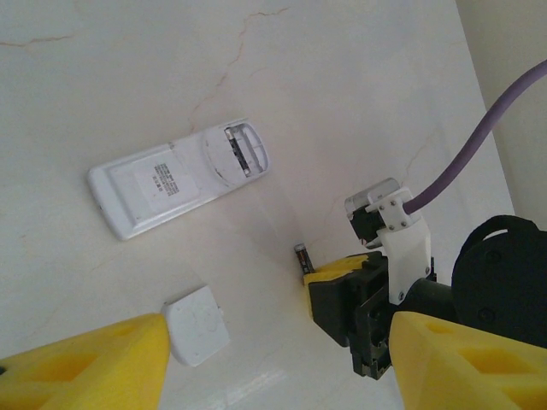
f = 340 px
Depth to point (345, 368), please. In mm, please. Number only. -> 325
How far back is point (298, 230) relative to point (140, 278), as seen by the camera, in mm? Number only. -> 83
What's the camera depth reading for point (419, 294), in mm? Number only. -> 225
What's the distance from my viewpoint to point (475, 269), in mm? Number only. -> 153
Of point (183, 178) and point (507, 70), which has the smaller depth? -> point (183, 178)
